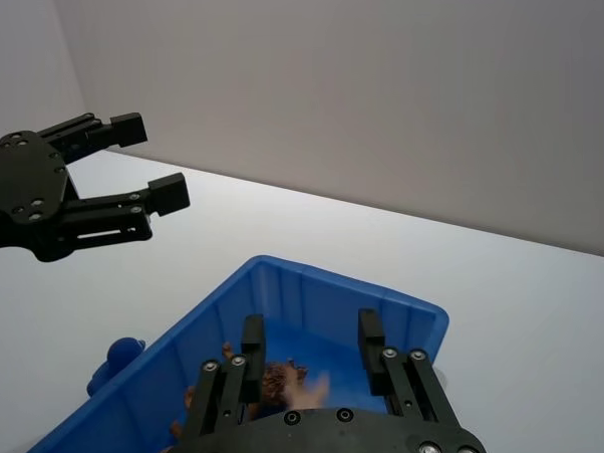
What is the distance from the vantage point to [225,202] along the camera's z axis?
617 millimetres

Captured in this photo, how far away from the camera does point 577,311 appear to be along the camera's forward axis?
1.286 feet

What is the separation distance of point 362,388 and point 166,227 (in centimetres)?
36.8

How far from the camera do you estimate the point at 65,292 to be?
45.6 centimetres

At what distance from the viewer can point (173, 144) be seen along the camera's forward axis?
0.752 metres

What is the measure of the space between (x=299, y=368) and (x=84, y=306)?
272mm

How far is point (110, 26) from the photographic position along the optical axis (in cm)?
68.3

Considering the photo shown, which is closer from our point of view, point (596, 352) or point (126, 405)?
point (126, 405)

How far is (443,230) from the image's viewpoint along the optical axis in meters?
0.524

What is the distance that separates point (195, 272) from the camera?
478 mm

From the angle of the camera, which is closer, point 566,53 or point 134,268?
point 566,53

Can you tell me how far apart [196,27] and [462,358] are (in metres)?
0.575

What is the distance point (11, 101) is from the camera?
27.85 inches

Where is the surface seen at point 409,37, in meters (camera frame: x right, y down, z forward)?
(0.128, -0.224, 0.465)

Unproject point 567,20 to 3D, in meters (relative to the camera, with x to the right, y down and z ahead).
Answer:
(0.263, -0.204, 0.389)

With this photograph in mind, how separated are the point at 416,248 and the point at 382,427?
16.30 inches

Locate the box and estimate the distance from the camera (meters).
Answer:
(332, 296), 0.338 meters

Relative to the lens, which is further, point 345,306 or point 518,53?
point 518,53
